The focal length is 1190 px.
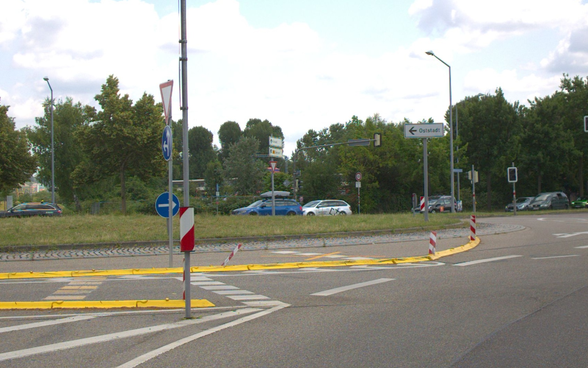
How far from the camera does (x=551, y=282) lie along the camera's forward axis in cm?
1839

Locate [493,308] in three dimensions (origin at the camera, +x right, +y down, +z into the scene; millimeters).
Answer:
(2477, 1540, 14844)

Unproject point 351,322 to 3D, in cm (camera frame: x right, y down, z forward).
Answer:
(64, 153, 1330)

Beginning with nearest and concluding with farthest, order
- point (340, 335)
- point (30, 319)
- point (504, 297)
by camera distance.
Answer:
1. point (340, 335)
2. point (30, 319)
3. point (504, 297)

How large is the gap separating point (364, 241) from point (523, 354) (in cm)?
1682

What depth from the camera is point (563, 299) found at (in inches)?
634

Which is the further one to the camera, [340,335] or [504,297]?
[504,297]

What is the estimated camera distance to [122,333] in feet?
40.1

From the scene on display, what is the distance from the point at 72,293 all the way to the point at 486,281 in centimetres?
637

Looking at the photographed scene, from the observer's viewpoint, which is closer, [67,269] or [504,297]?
[504,297]

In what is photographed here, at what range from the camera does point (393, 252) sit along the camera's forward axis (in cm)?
2479

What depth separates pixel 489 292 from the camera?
16.7m

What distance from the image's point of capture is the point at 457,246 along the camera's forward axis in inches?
1068

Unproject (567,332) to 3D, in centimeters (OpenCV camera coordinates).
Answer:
(288, 155, 1258)

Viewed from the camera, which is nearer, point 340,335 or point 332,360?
point 332,360

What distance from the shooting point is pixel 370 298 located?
51.5 feet

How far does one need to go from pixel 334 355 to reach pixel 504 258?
42.7 ft

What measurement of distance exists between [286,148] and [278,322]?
57.1 meters

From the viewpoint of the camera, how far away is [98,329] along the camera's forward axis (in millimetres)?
12478

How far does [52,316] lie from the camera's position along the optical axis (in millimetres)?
13531

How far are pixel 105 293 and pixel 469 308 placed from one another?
16.4 ft

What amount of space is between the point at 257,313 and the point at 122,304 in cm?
163

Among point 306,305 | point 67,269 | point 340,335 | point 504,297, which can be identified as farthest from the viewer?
point 67,269
